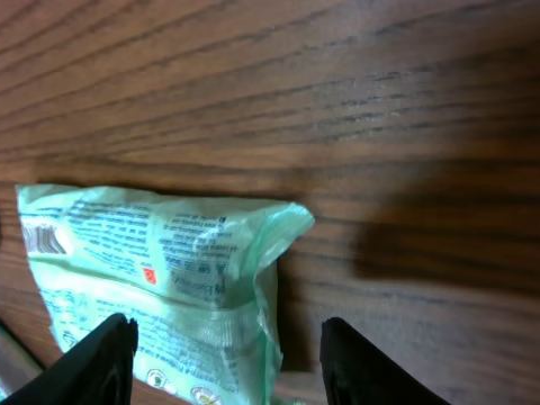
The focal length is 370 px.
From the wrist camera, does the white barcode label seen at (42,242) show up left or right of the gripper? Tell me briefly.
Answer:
I'm going with left.
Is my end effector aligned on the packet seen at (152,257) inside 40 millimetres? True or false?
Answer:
True
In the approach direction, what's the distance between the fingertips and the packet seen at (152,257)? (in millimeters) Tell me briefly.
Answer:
Approx. 22 millimetres.
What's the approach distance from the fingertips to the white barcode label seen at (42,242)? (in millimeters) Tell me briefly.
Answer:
About 52 millimetres, forward only.
